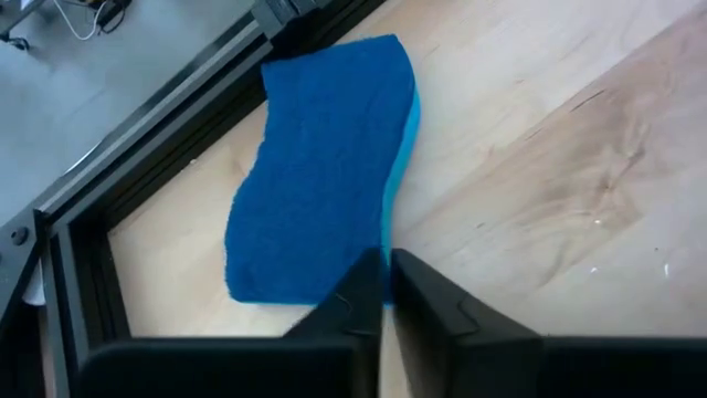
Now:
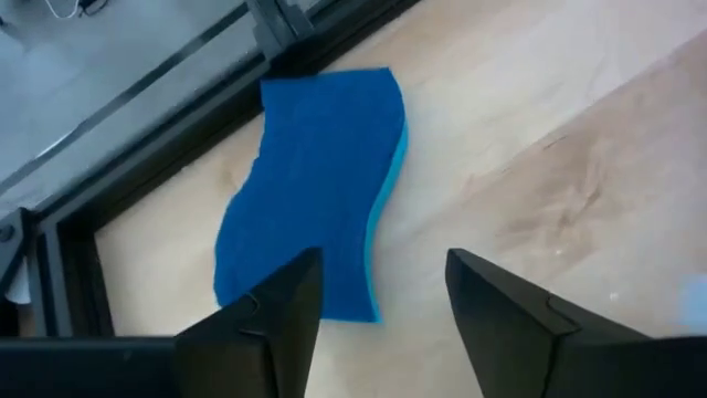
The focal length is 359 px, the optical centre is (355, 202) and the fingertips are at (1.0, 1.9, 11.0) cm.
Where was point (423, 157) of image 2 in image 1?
[439, 128]
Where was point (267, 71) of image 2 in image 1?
[269, 53]
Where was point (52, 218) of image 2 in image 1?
[64, 219]
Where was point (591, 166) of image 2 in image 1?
[630, 123]
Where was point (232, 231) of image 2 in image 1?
[242, 221]
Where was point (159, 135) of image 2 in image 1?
[164, 129]
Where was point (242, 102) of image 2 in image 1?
[244, 88]
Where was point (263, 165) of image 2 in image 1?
[269, 149]
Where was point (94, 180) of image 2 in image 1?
[102, 179]
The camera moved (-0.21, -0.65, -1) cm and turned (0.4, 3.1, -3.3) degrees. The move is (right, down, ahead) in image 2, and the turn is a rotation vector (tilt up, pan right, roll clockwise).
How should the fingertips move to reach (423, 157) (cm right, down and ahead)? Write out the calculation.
Match in image 1: (439, 128)
Lens distortion: small
Without the rotation = (439, 128) rotated by (-0.4, -3.1, 3.3) degrees = (423, 136)
Disparity in y = 136 - 157 = -21 px
Pixels from centre = 136 - 202 = -66 px
Depth = (focal length * move down - pixels from centre * move ahead) / disparity = (359 * (-0.65) - (-66) * (-1)) / (-21) = (-233.35 - 66) / (-21) = -299.35 / (-21) = 14.3 cm
Right of the camera = (x - centre x) * depth / focal length = (423 - 355) * 14.3 / 359 = 2.7 cm
Down from the camera = (y - centre y) * depth / focal length = (157 - 202) * 14.3 / 359 = -1.8 cm
From the fingertips = (right, down, depth) - fingertips = (2.7, -1.8, 14.3) - (1.0, 1.9, 11.0) = (1.7, -3.7, 3.3) cm
Between the fingers? no
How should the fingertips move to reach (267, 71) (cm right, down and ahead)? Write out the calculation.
Match in image 1: (269, 53)
Lens distortion: small
Without the rotation = (269, 53) rotated by (-0.4, -3.1, 3.3) degrees = (257, 49)
Disparity in y = 49 - 71 = -22 px
Pixels from centre = 49 - 202 = -153 px
Depth = (focal length * move down - pixels from centre * move ahead) / disparity = (359 * (-0.65) - (-153) * (-1)) / (-22) = (-233.35 - 153) / (-22) = -386.35 / (-22) = 17.6 cm
Right of the camera = (x - centre x) * depth / focal length = (267 - 355) * 17.6 / 359 = -4.3 cm
Down from the camera = (y - centre y) * depth / focal length = (71 - 202) * 17.6 / 359 = -6.4 cm
From the fingertips = (right, down, depth) - fingertips = (-4.3, -6.4, 17.6) - (1.0, 1.9, 11.0) = (-5.3, -8.3, 6.6) cm
Between the fingers? no
